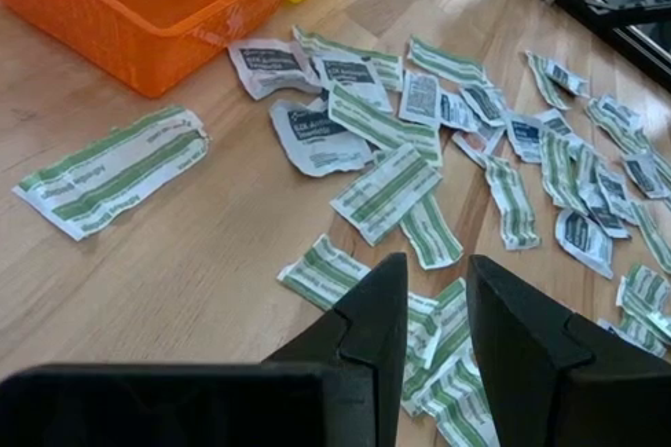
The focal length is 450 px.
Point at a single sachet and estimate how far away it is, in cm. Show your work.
Position in the image: (112, 172)
Opposite edges: (41, 214), (204, 132)
Size in pixels = sqrt((204 - 41)**2 + (214 - 132)**2) = 182 px
Real size ~ 8.2 cm
Depth = focal length * real size / size in pixels = 450 * 8.2 / 182 = 20.3 cm
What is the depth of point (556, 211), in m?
0.357
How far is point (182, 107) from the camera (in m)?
0.240
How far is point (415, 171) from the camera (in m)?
0.298
